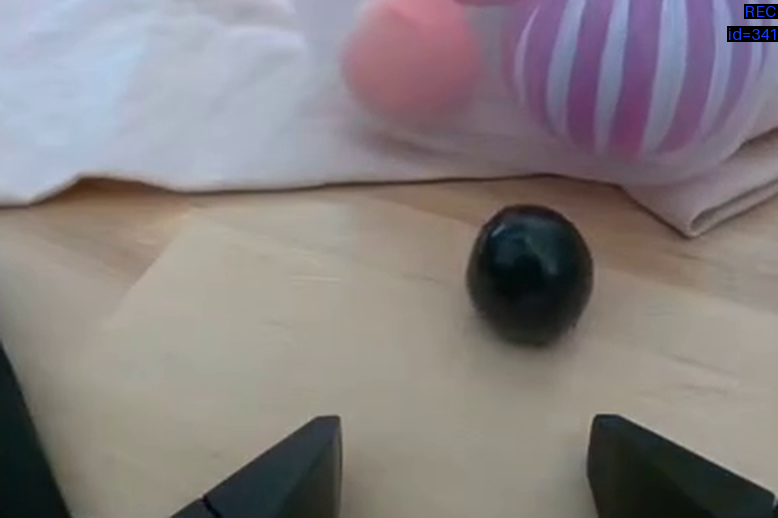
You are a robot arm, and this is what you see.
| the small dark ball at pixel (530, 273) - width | 0.9 inches. |
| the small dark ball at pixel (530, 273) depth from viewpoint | 4.2 inches. |
